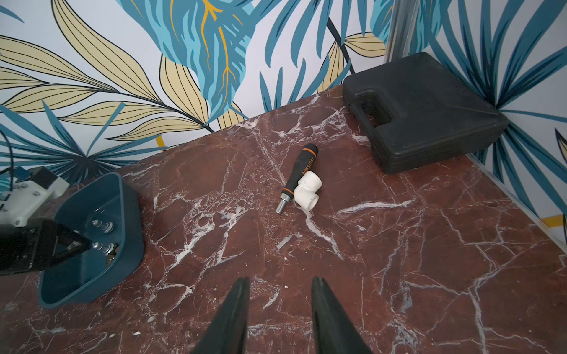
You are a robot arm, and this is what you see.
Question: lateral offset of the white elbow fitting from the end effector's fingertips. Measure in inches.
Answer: right by 2.0

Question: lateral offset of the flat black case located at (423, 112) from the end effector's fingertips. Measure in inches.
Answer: right by 10.0

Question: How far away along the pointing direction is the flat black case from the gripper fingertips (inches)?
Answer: 11.8

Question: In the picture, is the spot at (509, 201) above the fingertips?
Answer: yes

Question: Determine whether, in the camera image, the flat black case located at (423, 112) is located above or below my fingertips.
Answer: above

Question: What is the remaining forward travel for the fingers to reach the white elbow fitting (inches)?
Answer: 9.9

